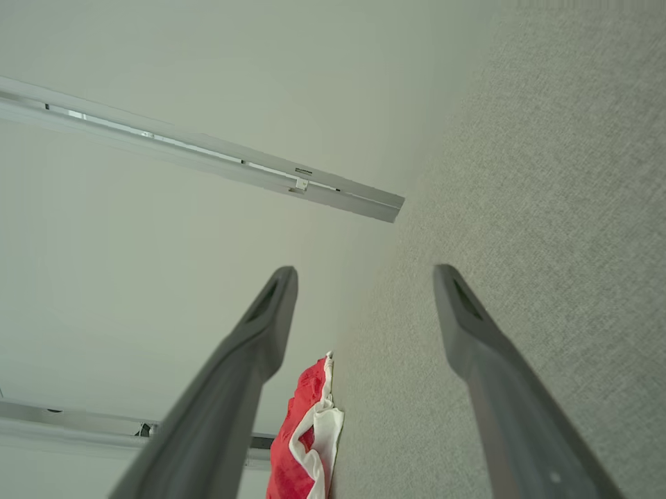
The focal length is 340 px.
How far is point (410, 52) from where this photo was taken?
2.066 ft

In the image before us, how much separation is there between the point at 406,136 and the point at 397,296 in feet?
1.539

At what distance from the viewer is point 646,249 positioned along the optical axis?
13.3cm

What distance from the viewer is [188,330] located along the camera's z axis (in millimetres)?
1034

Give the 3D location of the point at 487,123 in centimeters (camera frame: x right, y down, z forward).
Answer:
(12.8, -10.4, 27.5)

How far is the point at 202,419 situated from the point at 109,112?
0.812 metres

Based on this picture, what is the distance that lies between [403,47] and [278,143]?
307 mm

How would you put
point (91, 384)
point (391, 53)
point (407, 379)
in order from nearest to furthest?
point (407, 379) → point (391, 53) → point (91, 384)

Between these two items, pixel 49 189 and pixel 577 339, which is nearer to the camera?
pixel 577 339

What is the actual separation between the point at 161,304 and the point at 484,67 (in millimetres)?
962

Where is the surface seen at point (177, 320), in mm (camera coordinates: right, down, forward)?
(-445, 205, 1012)

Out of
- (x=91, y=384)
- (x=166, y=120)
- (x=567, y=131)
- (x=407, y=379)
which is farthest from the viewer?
(x=91, y=384)

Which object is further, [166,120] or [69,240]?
[69,240]

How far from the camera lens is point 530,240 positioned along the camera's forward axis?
196 millimetres

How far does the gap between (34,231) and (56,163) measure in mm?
217

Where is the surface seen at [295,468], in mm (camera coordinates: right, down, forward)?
(-49, 293, 457)

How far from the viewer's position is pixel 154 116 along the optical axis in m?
0.699

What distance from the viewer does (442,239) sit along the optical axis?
296mm

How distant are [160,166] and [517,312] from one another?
0.772 metres

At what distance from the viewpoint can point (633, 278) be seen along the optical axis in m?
0.136

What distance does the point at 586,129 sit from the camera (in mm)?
175

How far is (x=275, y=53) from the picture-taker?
24.98 inches

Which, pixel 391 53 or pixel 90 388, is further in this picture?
pixel 90 388
